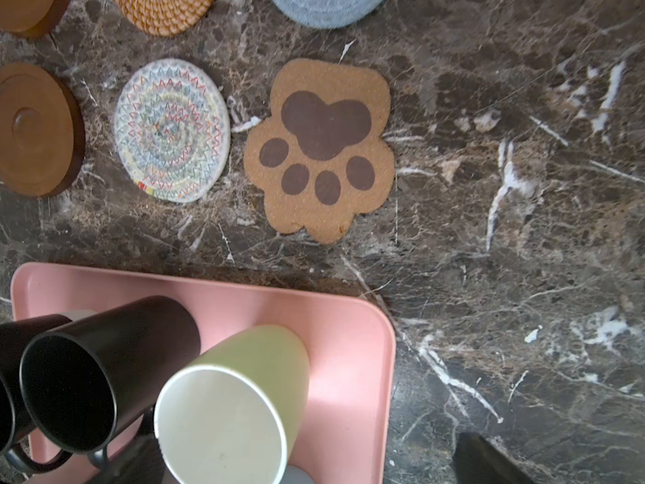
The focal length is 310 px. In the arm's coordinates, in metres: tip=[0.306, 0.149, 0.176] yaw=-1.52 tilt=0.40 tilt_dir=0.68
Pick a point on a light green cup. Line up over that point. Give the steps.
Light green cup: at (215, 395)
Where the gripper would land: (354, 312)
Gap right in the image ≈ -0.090 m
Gap up in the image ≈ -0.046 m
Image right, in the arm's axes = (cos(yaw), sin(yaw)) = (cos(-1.52), sin(-1.52)) = (0.051, -0.999)
Image up, in the arm's axes = (-sin(yaw), cos(yaw)) = (0.999, 0.051)
Move = gap right × image right + gap up × image up = -0.090 × (0.051, -0.999) + (-0.046) × (0.999, 0.051) = (-0.051, 0.088) m
New position = tip + move = (0.306, 0.149) + (-0.051, 0.088) = (0.255, 0.237) m
Distance to move = √((-0.051)² + 0.088²) = 0.102 m
Lined up before the move (within 0.02 m)? 0.102 ≥ 0.02, so no
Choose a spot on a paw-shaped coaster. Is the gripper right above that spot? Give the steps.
Paw-shaped coaster: at (320, 162)
Where the gripper would land: (354, 312)
Gap right in the image ≈ -0.027 m
Gap up in the image ≈ 0.108 m
Image right, in the arm's axes = (cos(yaw), sin(yaw)) = (cos(-1.52), sin(-1.52)) = (0.051, -0.999)
Image up, in the arm's axes = (-sin(yaw), cos(yaw)) = (0.999, 0.051)
Move = gap right × image right + gap up × image up = -0.027 × (0.051, -0.999) + 0.108 × (0.999, 0.051) = (0.107, 0.032) m
New position = tip + move = (0.306, 0.149) + (0.107, 0.032) = (0.413, 0.181) m
Distance to move = √(0.107² + 0.032²) = 0.112 m
Lined up (within 0.02 m)? 0.112 ≥ 0.02, so no
